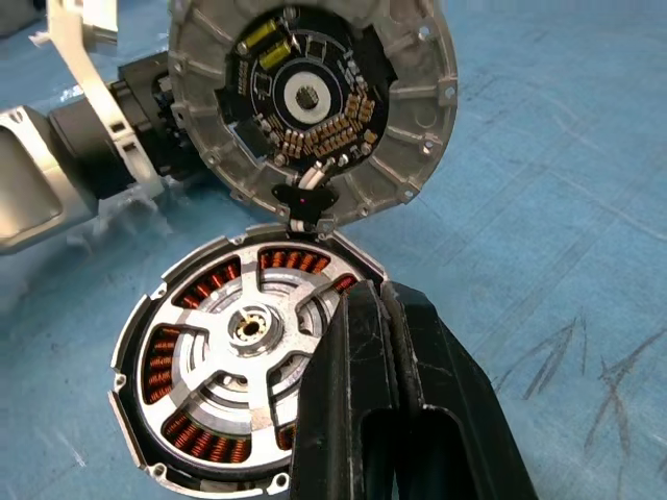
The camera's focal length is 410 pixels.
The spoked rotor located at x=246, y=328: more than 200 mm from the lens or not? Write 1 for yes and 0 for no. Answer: 0
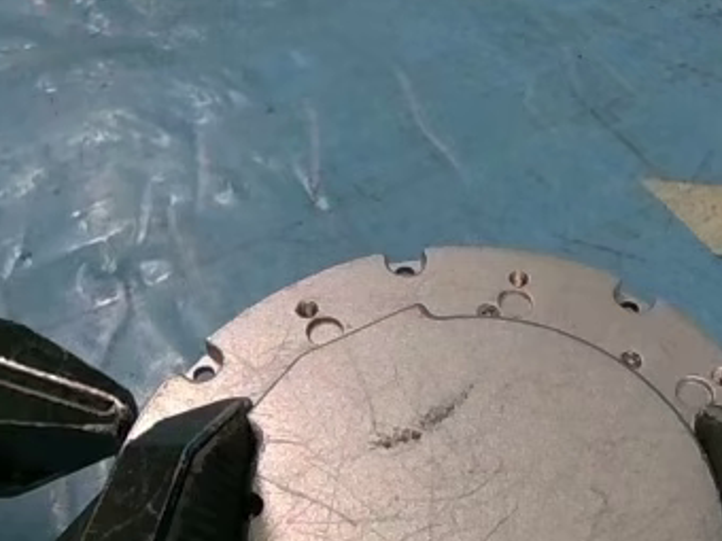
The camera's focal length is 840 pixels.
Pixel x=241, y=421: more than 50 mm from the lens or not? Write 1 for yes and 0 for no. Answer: 1
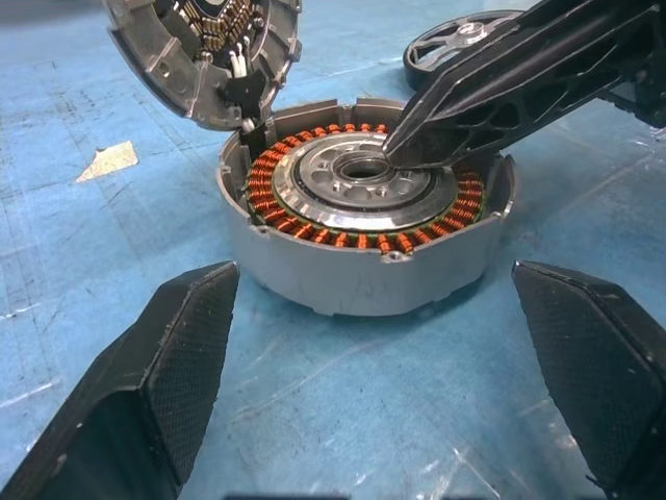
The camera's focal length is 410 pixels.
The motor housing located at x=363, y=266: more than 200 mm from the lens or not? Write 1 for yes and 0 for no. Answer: 0
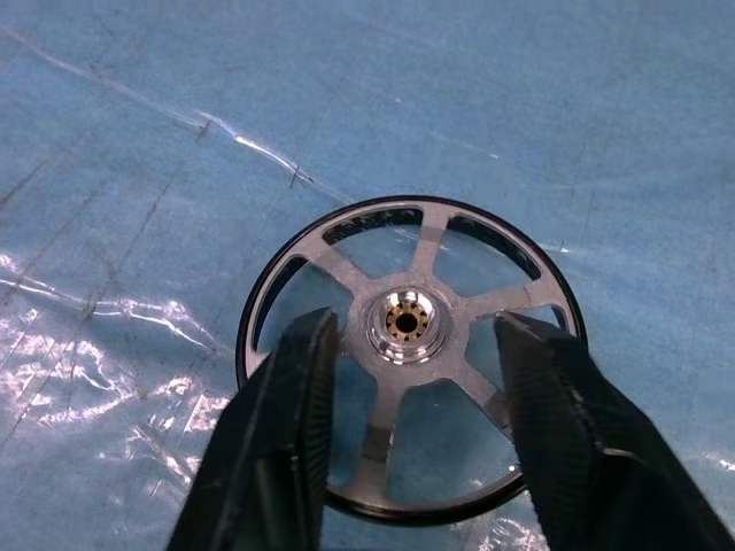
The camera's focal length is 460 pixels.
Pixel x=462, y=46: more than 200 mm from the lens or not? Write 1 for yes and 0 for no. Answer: 0
